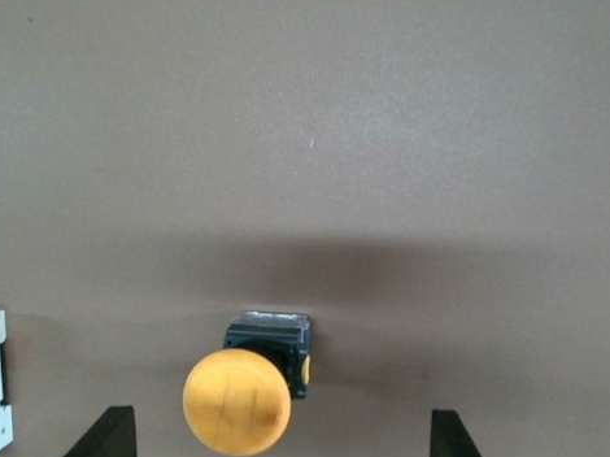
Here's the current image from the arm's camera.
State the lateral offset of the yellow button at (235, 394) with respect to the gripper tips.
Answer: 2 centimeters left
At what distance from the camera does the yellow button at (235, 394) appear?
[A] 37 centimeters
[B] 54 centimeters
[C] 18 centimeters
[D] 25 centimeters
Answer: [C]
